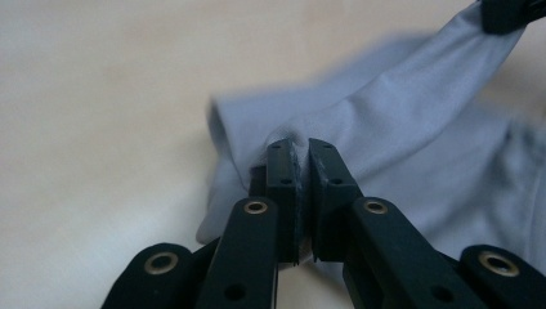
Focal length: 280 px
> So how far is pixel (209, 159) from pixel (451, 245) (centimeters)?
About 16.3 cm.
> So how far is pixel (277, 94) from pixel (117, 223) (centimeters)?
About 13.9 cm.
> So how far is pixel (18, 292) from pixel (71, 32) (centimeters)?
About 22.5 cm.
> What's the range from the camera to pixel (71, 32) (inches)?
About 10.1 in.
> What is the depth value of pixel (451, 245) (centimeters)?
About 16.9 cm.
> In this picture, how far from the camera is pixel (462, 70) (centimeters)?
About 16.5 cm.
